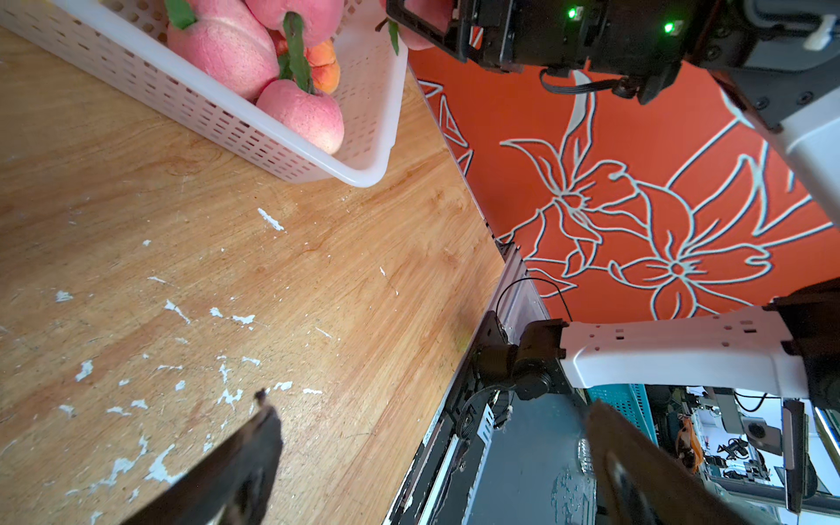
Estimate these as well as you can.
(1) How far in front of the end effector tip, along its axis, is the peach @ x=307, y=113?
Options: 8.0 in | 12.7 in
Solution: 8.0 in
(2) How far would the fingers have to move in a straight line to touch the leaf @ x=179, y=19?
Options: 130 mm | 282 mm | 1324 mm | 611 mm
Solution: 282 mm
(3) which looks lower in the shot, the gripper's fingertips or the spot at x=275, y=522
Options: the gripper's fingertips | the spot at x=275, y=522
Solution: the spot at x=275, y=522
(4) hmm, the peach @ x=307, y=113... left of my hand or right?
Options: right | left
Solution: left
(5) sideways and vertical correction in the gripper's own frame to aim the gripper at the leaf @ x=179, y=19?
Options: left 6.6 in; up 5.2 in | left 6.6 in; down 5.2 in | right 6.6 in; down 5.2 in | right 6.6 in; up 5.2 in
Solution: left 6.6 in; up 5.2 in
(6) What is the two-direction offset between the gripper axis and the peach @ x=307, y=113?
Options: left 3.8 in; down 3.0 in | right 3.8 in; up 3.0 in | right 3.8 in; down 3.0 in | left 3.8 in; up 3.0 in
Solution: left 3.8 in; up 3.0 in
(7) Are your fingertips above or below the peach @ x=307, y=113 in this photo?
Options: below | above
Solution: below
